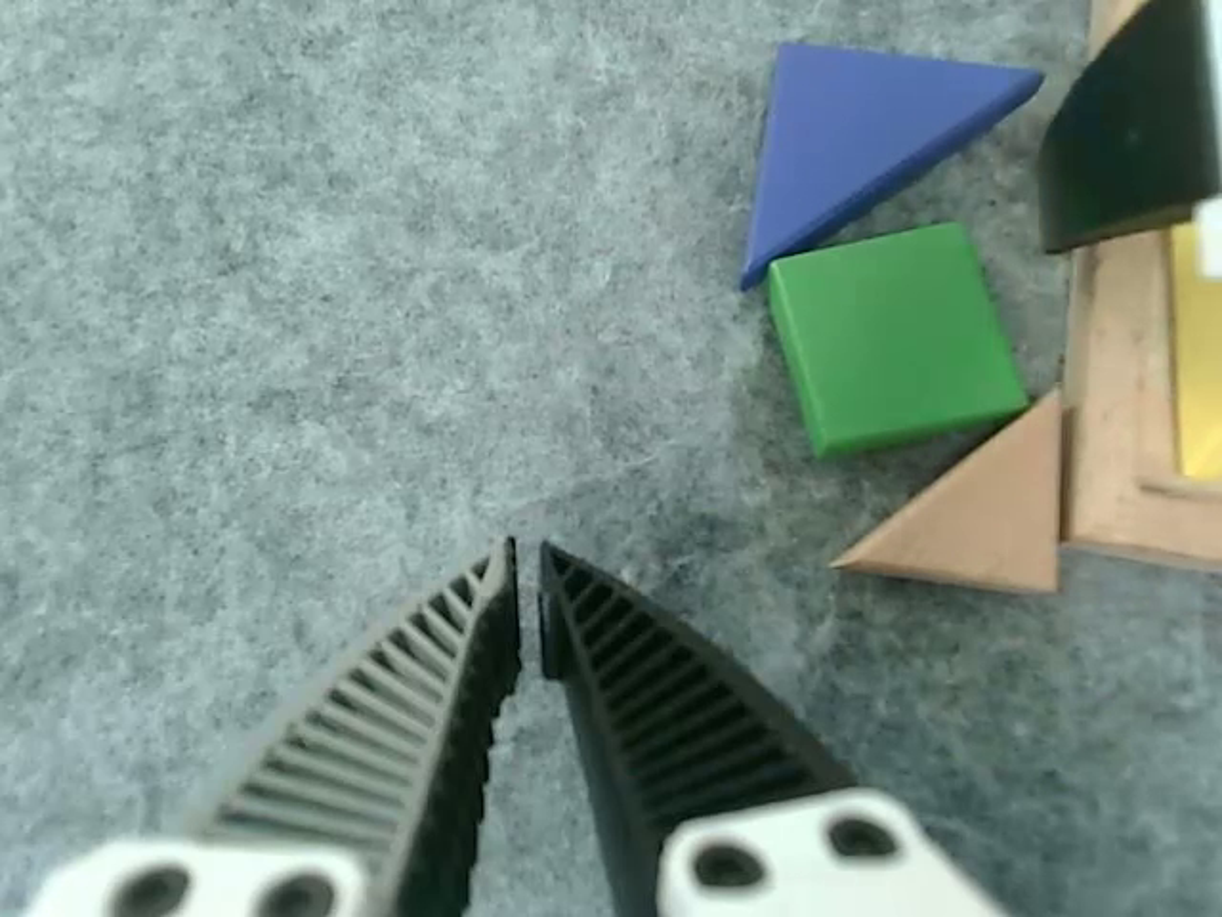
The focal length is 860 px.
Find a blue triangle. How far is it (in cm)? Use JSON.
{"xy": [858, 134], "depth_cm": 15.6}
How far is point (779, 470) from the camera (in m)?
0.152
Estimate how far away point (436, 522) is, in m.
0.153
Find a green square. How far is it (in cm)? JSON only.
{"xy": [894, 335], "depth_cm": 14.7}
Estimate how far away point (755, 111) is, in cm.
16.7
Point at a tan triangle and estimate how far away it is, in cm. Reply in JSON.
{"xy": [974, 520], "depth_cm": 14.0}
